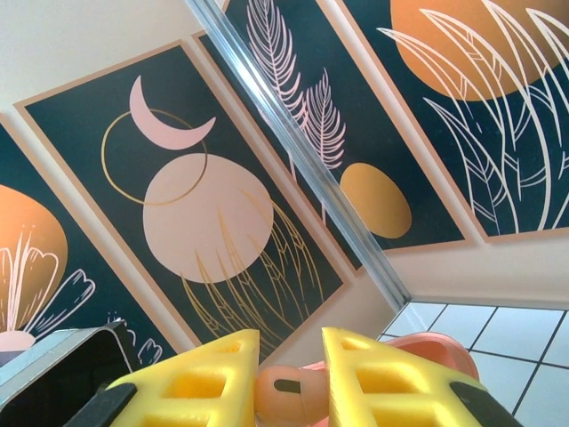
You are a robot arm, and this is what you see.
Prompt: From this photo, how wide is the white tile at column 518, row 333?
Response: A grasp on the white tile at column 518, row 333 requires a jaw opening of about 0.088 metres.

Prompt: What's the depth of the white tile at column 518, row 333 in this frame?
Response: The image puts the white tile at column 518, row 333 at a depth of 0.505 metres.

